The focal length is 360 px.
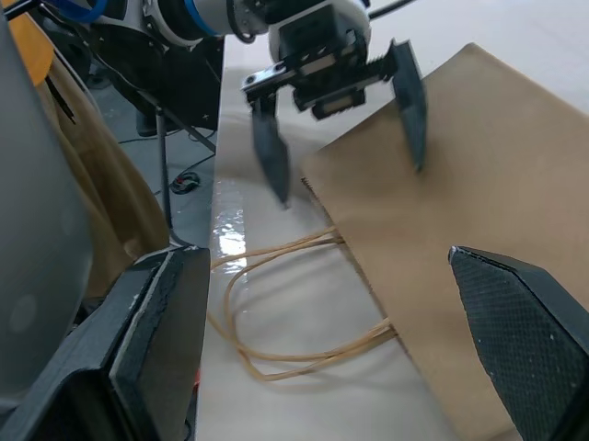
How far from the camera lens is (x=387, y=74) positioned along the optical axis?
23.5 centimetres

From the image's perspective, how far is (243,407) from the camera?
18.7 cm

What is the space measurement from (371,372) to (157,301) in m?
0.152

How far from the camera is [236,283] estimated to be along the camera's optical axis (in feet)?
0.782

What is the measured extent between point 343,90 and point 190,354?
208 millimetres

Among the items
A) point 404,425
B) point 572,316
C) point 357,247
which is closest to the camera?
point 572,316

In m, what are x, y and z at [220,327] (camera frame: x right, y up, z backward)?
(-0.042, -0.065, -0.220)

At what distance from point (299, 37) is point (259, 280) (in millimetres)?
156

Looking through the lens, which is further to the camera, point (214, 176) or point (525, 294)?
point (214, 176)

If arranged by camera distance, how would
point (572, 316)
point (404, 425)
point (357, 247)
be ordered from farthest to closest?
point (357, 247)
point (404, 425)
point (572, 316)

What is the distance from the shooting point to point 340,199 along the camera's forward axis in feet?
0.812

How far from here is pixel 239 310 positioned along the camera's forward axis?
0.225 m

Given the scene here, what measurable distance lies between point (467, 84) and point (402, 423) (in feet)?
0.653

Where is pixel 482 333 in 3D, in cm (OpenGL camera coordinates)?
(4.6, -2.7, -8.6)

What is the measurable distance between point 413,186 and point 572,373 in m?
0.174

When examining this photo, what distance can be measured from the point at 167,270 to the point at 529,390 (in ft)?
0.245

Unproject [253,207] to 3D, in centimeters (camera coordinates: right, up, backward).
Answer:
(-2.8, 1.0, -28.1)

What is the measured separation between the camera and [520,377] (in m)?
0.072

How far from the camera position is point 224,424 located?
183 mm

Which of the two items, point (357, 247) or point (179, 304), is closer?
point (179, 304)

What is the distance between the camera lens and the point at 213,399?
0.630 ft

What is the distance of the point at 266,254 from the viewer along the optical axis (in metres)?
0.249
